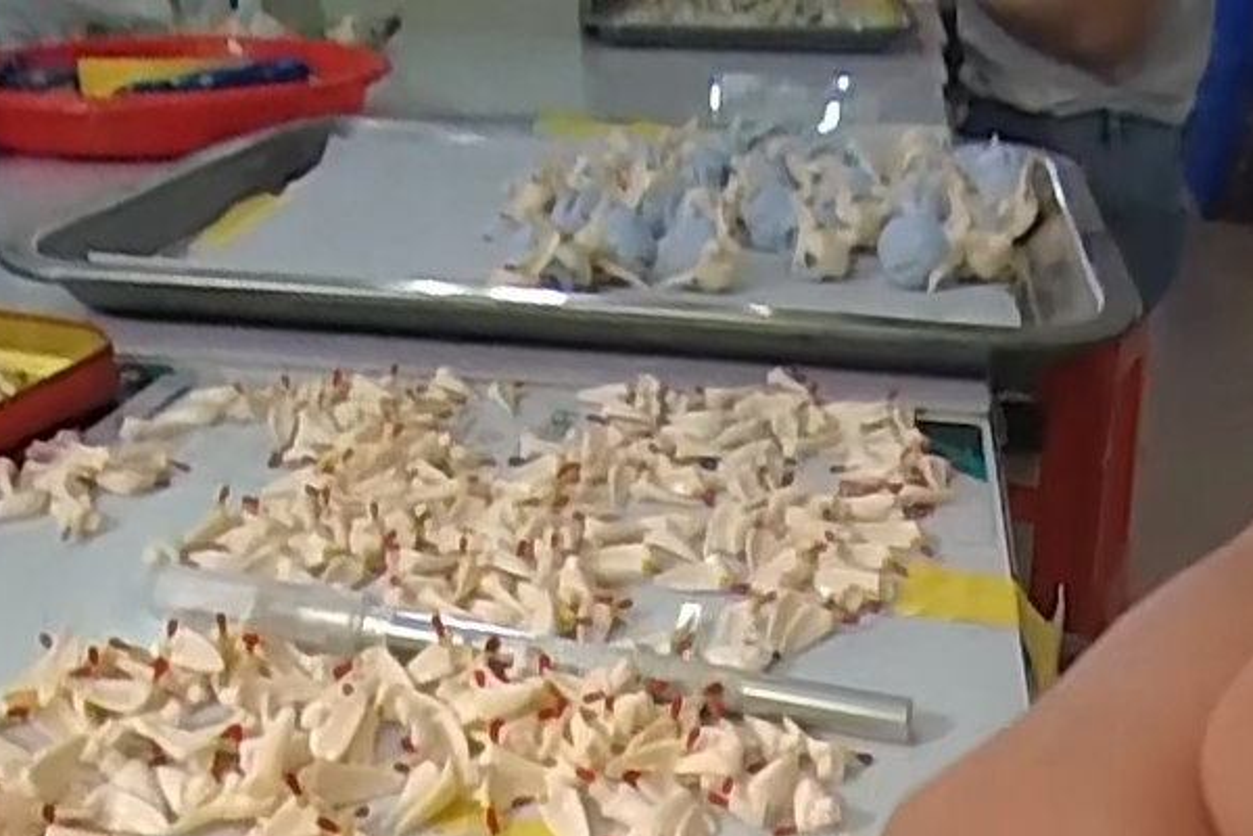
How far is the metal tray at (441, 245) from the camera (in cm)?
49.1
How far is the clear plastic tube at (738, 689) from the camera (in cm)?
24.7
